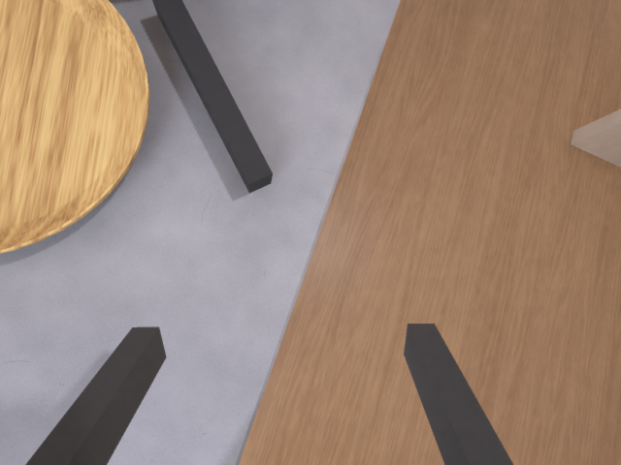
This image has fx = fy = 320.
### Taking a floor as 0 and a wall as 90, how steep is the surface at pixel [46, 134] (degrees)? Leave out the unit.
0

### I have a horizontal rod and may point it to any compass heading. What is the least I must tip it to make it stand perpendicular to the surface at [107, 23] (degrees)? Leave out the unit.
60

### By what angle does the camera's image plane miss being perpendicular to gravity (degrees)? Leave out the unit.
13

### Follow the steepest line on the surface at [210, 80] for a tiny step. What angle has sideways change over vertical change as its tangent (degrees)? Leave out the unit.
90

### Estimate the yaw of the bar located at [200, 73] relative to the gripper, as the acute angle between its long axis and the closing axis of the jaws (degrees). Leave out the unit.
63

